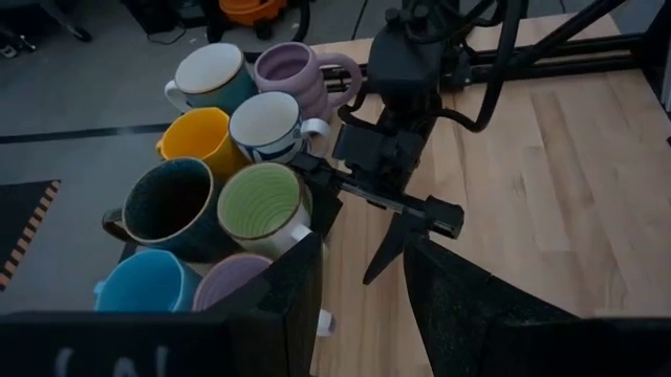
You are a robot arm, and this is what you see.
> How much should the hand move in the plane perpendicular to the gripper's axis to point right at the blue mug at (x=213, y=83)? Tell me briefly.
161 millimetres left and 39 millimetres up in the tool frame.
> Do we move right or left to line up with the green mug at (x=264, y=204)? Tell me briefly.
Confirmed: left.
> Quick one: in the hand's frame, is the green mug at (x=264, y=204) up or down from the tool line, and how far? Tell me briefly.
Go 74 millimetres down.
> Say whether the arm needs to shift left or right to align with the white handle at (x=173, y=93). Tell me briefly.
Easy: left.
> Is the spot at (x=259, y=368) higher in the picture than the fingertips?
No.
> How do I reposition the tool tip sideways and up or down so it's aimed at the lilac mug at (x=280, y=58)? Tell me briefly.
The move is 87 millimetres left and 69 millimetres up.
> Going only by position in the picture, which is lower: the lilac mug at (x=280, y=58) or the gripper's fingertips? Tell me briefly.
The gripper's fingertips are lower in the picture.
